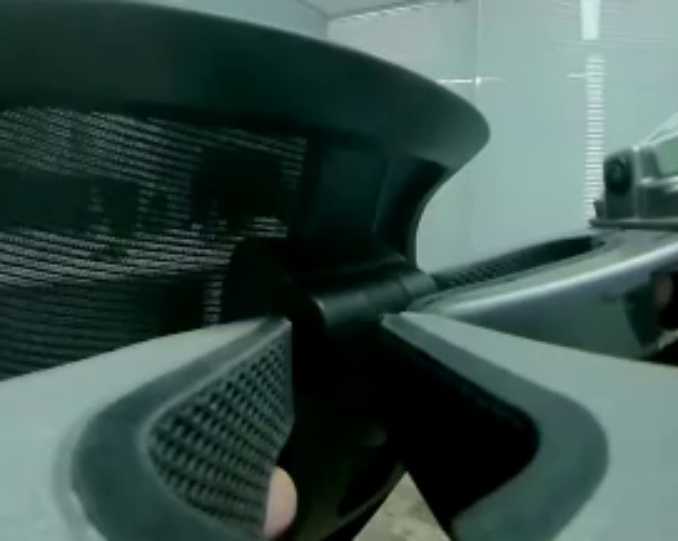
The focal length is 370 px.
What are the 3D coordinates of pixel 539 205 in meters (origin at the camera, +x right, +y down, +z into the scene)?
(1.127, -0.308, 1.969)

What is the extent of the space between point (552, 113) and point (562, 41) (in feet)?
1.402

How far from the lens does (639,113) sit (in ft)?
5.076

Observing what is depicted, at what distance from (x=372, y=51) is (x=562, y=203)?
159.4 cm

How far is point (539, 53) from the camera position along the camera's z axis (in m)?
1.729

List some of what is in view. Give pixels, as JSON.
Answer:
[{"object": "dark strut", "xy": [342, 340]}]

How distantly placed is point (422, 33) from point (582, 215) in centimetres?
149.4

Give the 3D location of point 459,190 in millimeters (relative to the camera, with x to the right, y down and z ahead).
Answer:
(734, -454, 2192)

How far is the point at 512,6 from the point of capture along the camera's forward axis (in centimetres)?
172.0

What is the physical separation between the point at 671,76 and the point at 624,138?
42.9cm

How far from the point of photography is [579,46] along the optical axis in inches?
63.02

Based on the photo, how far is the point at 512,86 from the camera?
1868mm

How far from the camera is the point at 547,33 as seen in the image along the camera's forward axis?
166.9cm

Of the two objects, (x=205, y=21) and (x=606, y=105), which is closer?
(x=205, y=21)

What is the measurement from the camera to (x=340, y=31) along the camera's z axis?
93.55 inches

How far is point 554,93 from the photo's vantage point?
175.6cm

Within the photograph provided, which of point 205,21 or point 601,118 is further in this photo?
point 601,118
